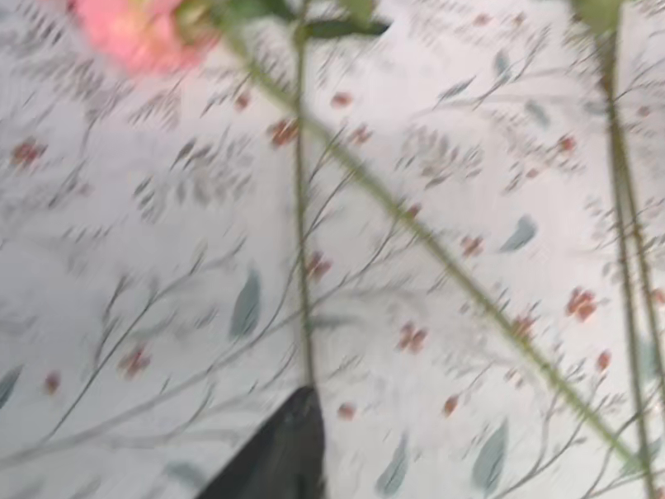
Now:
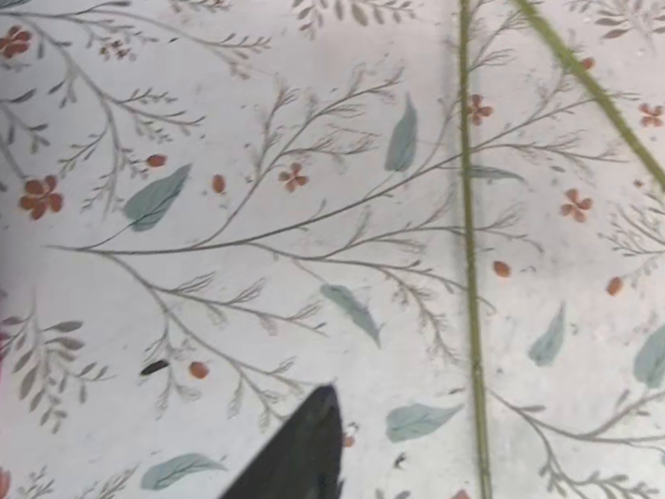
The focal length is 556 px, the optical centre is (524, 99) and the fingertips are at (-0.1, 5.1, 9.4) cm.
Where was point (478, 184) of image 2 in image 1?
[320, 335]
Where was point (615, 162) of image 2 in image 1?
[444, 292]
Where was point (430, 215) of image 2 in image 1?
[275, 373]
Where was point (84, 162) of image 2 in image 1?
out of view
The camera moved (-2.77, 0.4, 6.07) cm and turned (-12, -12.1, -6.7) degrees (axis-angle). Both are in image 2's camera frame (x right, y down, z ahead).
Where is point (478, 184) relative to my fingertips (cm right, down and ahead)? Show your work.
Match in image 1: (320, 335)
Lens distortion: small
Corrected for the turn = (320, 335) rotated by (12, 12.1, 6.7) degrees = (437, 183)
Parallax in x = 437 - 478 = -41 px
Pixels from centre = 437 - 524 = -87 px
Depth = (focal length · move right - pixels from centre · move ahead) / parallax = (556 · (-2.77) - (-87) · 6.07) / (-41) = (-1540.12 - (-528.09)) / (-41) = -1012.03 / (-41) = 24.7 cm
Right of the camera ≈ -2.1 cm
Down from the camera ≈ 3.5 cm
From the fingertips = (right, down, depth) - fingertips = (-2.1, 3.5, 24.7) - (-0.1, 5.1, 9.4) = (-2.0, -1.6, 15.3) cm
If I closed now, would that point be between the fingertips? no
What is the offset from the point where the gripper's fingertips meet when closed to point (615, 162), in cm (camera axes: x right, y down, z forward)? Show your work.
Match in image 1: (444, 292)
Lens distortion: small
Corrected for the turn = (444, 292) rotated by (12, 12.1, 6.7) degrees = (549, 164)
Parallax in x = 549 - 615 = -66 px
Pixels from centre = 549 - 524 = 25 px
Depth = (focal length · move right - pixels from centre · move ahead) / parallax = (556 · (-2.77) - 25 · 6.07) / (-66) = (-1540.12 - 151.75) / (-66) = -1691.87 / (-66) = 25.6 cm
Right of the camera ≈ 4.2 cm
Down from the camera ≈ 2.7 cm
From the fingertips = (right, down, depth) - fingertips = (4.2, 2.7, 25.6) - (-0.1, 5.1, 9.4) = (4.3, -2.4, 16.2) cm
If I closed now, would that point be between the fingertips? no
